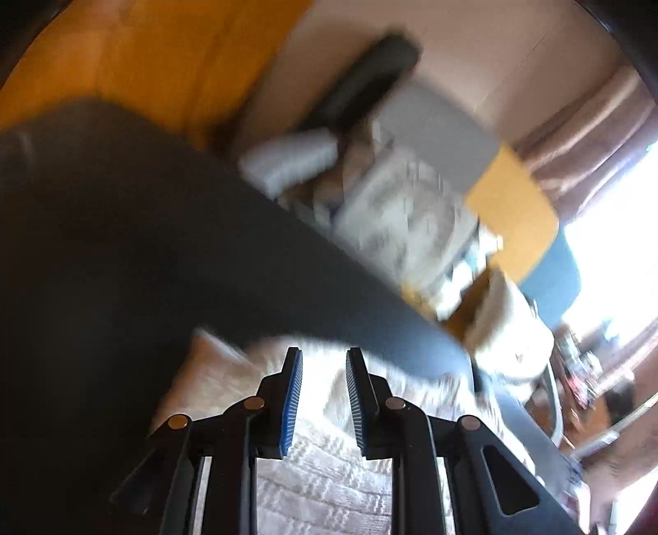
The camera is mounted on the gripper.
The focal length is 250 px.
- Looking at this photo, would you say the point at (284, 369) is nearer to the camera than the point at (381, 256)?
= Yep.
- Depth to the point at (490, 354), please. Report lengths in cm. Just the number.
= 64.0
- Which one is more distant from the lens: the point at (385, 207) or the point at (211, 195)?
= point at (385, 207)
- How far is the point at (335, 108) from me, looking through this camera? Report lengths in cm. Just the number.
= 66.6
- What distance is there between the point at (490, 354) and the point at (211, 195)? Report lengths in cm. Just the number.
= 81.3
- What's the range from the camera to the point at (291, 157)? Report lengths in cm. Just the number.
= 43.0
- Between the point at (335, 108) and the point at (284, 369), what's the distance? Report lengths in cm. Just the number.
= 83.8
